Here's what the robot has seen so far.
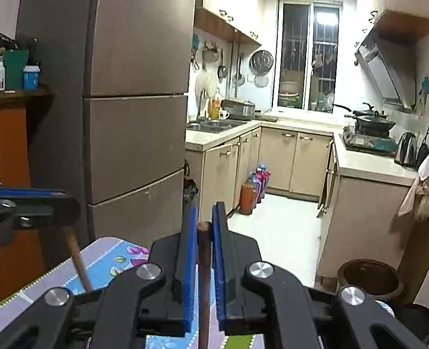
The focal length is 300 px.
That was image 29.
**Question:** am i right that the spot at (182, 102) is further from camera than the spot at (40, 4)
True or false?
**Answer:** True.

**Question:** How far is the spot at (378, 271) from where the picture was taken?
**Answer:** 140.5cm.

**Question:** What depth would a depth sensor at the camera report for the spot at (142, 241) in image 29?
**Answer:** 118.6cm.

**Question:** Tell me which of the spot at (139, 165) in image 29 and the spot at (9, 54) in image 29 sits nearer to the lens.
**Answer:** The spot at (9, 54) in image 29.

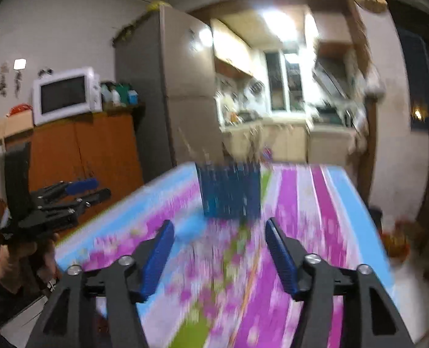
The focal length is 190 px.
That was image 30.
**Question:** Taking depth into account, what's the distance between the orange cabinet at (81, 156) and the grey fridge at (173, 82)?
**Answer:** 67.3cm.

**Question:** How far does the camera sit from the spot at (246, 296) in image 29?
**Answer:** 7.6cm.

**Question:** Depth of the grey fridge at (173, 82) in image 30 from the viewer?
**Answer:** 101.8cm.

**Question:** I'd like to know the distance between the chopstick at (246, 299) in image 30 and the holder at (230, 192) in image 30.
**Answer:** 22.4cm.

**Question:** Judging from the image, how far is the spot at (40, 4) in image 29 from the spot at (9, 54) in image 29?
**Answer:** 31.6cm.

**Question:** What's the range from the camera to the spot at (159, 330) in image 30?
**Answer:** 18.5cm.

